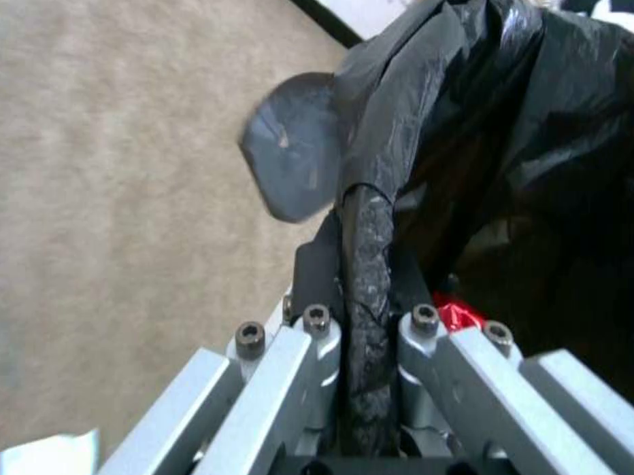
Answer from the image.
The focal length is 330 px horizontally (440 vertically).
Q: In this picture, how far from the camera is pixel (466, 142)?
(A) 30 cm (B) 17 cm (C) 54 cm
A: B
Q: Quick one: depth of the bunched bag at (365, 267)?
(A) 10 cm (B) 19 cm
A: A
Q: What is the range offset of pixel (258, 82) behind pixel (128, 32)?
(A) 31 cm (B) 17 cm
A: B
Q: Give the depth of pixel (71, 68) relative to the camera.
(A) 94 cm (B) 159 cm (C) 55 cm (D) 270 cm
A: C
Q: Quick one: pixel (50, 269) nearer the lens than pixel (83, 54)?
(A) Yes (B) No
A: A
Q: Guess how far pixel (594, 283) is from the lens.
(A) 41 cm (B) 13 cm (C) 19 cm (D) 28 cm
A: C
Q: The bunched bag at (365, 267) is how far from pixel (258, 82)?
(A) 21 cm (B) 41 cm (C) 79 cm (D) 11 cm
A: C
